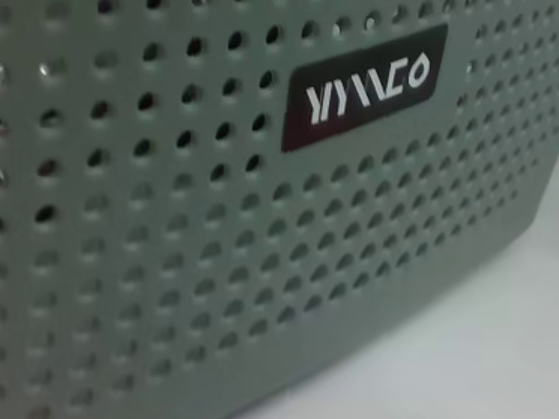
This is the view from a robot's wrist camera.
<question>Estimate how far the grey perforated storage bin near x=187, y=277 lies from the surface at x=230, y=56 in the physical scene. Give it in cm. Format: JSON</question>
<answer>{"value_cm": 5.4}</answer>
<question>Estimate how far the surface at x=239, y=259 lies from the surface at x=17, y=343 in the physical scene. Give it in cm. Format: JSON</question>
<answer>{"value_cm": 5.7}</answer>
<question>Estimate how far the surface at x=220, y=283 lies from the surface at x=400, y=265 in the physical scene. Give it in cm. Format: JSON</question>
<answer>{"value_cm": 8.3}</answer>
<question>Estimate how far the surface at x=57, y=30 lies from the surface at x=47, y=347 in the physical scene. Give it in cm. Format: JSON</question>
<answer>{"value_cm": 7.1}</answer>
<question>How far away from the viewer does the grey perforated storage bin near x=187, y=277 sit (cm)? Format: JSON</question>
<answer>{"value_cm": 21.0}</answer>
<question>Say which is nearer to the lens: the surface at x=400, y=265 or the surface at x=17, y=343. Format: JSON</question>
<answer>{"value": "surface at x=17, y=343"}</answer>
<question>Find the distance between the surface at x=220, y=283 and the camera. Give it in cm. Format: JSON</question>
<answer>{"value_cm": 21.9}</answer>
